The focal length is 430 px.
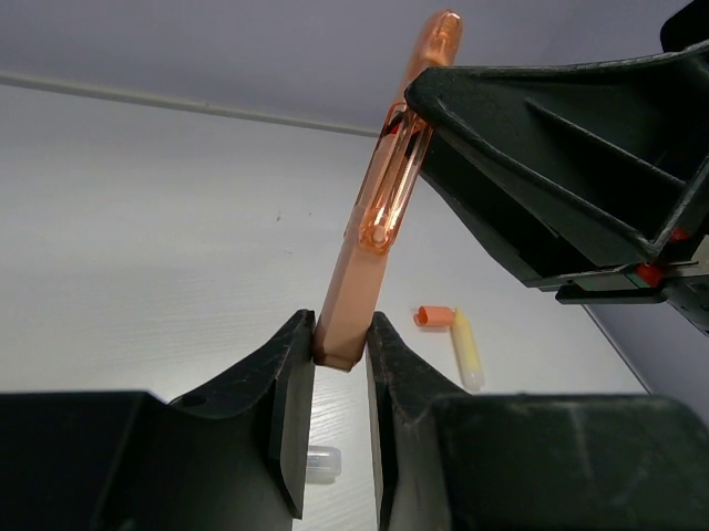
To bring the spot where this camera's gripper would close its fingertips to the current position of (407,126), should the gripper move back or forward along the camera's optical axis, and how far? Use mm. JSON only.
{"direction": "back", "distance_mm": 18}

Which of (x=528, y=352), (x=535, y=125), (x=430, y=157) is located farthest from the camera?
(x=528, y=352)

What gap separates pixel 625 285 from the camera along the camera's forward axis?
13.6 centimetres

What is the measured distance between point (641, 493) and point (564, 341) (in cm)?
62.1

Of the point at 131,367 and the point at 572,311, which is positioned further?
the point at 572,311

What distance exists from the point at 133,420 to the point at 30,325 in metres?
0.362

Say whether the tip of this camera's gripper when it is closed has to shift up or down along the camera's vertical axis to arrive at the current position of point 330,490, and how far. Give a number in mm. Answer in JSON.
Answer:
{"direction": "down", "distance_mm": 151}

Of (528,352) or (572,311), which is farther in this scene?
(572,311)

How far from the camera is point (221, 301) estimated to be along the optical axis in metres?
0.400

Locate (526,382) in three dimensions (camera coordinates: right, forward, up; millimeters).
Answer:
(198, 505, -129)

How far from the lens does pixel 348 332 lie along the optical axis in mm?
121

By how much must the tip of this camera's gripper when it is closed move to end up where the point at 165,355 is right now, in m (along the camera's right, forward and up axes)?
(-0.148, 0.196, -0.051)

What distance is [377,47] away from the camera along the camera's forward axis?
647 millimetres

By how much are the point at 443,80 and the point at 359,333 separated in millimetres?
76

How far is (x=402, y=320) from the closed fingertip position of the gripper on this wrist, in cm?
34.0

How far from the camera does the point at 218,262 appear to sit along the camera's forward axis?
0.427 m

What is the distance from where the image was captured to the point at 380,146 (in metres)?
0.137

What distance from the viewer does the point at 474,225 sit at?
161 mm

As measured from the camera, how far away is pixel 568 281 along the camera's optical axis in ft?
0.516

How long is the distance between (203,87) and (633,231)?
0.616 metres

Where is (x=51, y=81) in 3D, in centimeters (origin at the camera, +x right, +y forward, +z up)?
(-36.4, 51.1, 22.7)

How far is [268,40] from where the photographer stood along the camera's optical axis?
57.8 centimetres

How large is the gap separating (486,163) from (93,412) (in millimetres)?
115

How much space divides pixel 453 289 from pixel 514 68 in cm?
44.6

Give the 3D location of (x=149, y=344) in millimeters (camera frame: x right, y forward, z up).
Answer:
(-167, 346, -58)

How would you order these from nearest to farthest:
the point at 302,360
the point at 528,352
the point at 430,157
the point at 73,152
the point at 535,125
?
the point at 302,360 → the point at 535,125 → the point at 430,157 → the point at 73,152 → the point at 528,352

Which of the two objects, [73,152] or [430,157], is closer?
[430,157]
